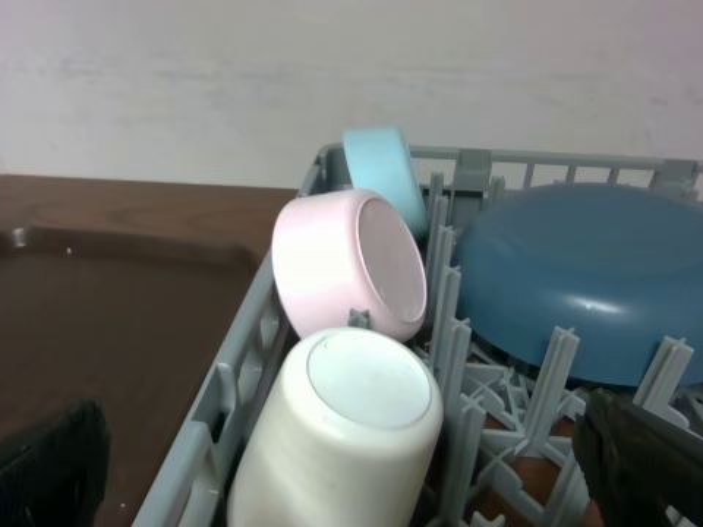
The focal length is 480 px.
### Can you measure the spot at <372, 293> to the spot at <214, 463>? (Unit: m)
0.120 m

### Can you measure the spot at <592, 401> to the spot at <435, 395>? (Unit: m)
0.075 m

### Can you measure the spot at <689, 483> to the spot at <406, 286>? (Unit: m)
0.235 m

